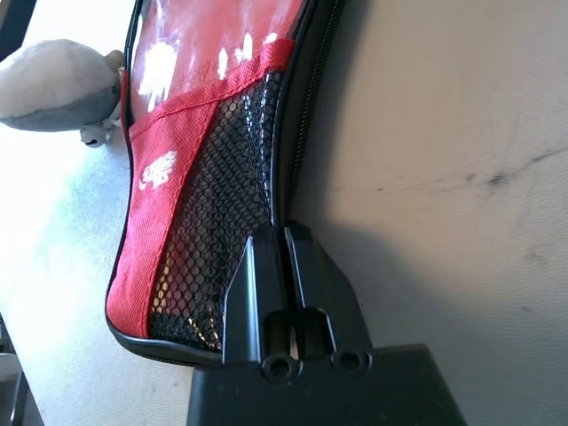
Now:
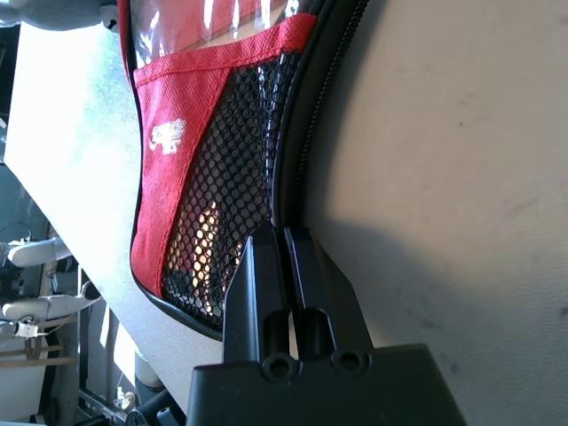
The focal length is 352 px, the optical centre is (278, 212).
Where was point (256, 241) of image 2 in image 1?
on the gripper
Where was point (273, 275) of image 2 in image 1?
on the gripper
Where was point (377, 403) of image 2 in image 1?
on the gripper
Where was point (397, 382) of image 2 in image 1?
on the gripper
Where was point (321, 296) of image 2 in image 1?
on the gripper
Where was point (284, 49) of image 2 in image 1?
moved
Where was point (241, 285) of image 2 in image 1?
on the gripper
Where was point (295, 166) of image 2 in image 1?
moved
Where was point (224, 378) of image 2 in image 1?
on the gripper
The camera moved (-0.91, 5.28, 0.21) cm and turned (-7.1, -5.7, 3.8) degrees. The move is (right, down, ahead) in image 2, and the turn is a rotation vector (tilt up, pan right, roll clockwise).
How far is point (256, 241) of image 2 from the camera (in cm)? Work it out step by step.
Match in image 1: it moves with the camera, so can't triangulate
Estimated depth ≈ 11.5 cm
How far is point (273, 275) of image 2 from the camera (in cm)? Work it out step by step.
Match in image 1: it moves with the camera, so can't triangulate
Estimated depth ≈ 10.1 cm
